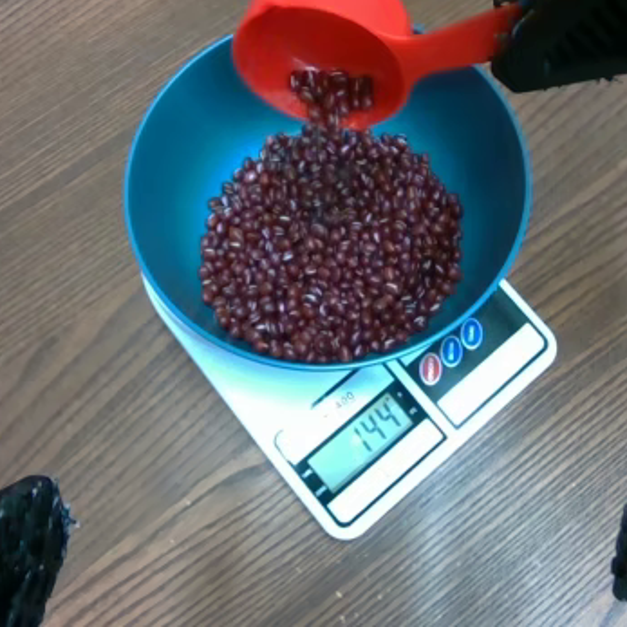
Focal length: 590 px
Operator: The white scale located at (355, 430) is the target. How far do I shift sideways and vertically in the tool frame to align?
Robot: right: 0.2cm and down: 11.3cm
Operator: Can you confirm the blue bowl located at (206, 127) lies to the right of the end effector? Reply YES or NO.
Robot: NO
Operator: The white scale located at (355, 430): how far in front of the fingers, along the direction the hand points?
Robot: about 16.3cm
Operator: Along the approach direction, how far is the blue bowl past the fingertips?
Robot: about 22.9cm
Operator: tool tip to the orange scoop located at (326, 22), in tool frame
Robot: left: 0.7cm, up: 7.0cm and forward: 13.7cm
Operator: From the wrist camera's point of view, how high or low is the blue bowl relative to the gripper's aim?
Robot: up: 2.3cm
